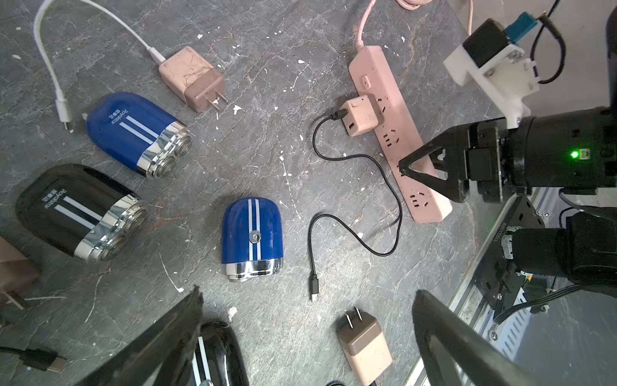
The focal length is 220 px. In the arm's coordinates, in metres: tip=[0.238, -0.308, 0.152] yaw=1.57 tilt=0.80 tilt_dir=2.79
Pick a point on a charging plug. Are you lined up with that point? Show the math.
Charging plug: pixel (189, 75)
Spot straight below the gripper: (267, 277)
Error right in the picture ~ -0.084 m
Error up in the picture ~ 0.174 m
Picture right, in the arm's axes = (cos(yaw), sin(yaw)) = (cos(1.57), sin(1.57)) = (0.001, 1.000)
Picture up, in the arm's axes = (-sin(yaw), cos(yaw)) = (-1.000, 0.001)
Move = error right * picture right + error up * picture up = -0.084 * (0.001, 1.000) + 0.174 * (-1.000, 0.001) = (-0.174, -0.084) m
Goal = tip + move = (0.238, -0.308) + (-0.174, -0.084) = (0.064, -0.392) m
Distance to move = sqrt((-0.174)**2 + (-0.084)**2) = 0.193 m
Lined up (within 0.02 m)? 0.193 >= 0.02, so no
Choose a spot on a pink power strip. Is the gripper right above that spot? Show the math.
Pink power strip: pixel (397, 133)
Spot straight below the gripper: (267, 277)
Error right in the picture ~ 0.155 m
Error up in the picture ~ 0.155 m
Picture right, in the arm's axes = (cos(yaw), sin(yaw)) = (cos(1.57), sin(1.57)) = (0.001, 1.000)
Picture up, in the arm's axes = (-sin(yaw), cos(yaw)) = (-1.000, 0.001)
Move = error right * picture right + error up * picture up = 0.155 * (0.001, 1.000) + 0.155 * (-1.000, 0.001) = (-0.155, 0.155) m
Goal = tip + move = (0.238, -0.308) + (-0.155, 0.155) = (0.083, -0.153) m
Distance to move = sqrt((-0.155)**2 + 0.155**2) = 0.219 m
Lined up (within 0.02 m)? 0.219 >= 0.02, so no
